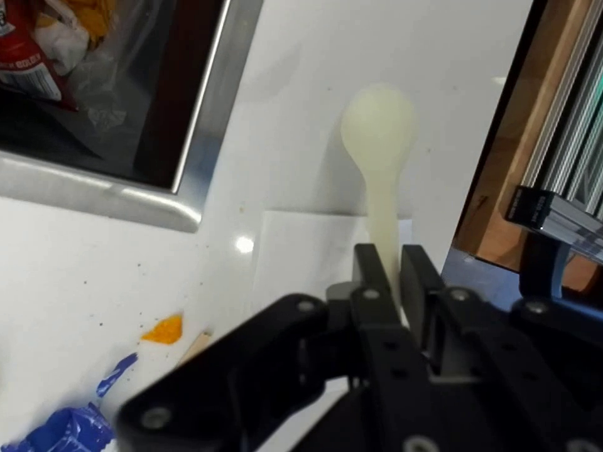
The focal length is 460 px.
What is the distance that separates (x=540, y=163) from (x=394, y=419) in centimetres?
44.6

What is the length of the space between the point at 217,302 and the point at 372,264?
0.127 metres

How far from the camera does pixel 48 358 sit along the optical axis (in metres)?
0.210

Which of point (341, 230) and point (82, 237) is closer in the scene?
point (82, 237)

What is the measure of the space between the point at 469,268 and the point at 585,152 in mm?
159

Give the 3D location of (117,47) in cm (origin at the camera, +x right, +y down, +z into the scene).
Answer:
(-17.6, -17.1, 44.3)

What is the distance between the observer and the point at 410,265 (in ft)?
0.504

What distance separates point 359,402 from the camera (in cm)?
8.9

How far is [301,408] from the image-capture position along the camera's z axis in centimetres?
11.7

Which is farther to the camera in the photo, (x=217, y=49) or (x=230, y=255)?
(x=230, y=255)

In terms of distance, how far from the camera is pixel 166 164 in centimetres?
22.5

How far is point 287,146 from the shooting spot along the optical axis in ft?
0.831

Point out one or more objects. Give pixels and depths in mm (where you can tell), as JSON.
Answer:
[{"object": "countertop", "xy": [287, 150], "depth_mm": 254}, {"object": "white napkin", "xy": [303, 257], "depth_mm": 276}, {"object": "handle", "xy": [383, 204]}]

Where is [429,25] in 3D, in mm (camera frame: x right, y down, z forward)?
(80, -125, 288)

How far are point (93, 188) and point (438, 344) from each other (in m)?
0.157

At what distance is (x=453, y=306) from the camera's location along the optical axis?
122mm

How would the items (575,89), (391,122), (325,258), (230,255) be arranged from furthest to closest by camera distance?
(575,89)
(325,258)
(230,255)
(391,122)

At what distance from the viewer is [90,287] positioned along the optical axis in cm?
21.3
